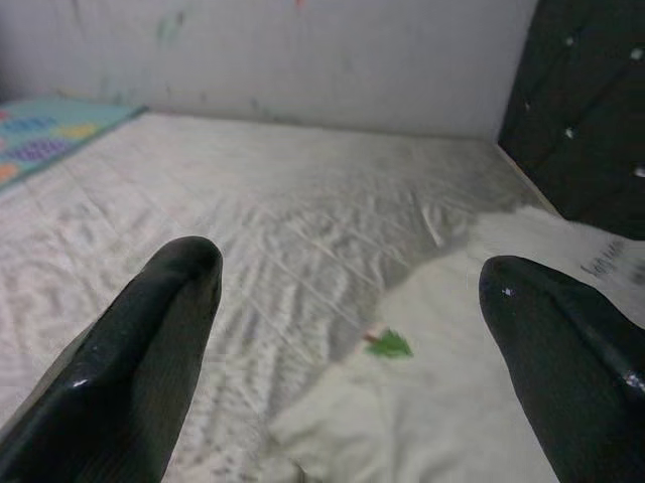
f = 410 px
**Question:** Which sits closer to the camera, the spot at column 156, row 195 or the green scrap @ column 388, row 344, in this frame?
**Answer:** The green scrap @ column 388, row 344.

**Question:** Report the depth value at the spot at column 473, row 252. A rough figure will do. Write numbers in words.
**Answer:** Fifty centimetres.

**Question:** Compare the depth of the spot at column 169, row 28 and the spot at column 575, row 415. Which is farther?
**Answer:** The spot at column 169, row 28.

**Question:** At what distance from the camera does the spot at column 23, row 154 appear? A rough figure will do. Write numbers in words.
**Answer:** One hundred one centimetres.

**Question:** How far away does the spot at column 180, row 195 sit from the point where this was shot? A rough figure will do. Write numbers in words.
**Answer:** Eighty-eight centimetres.

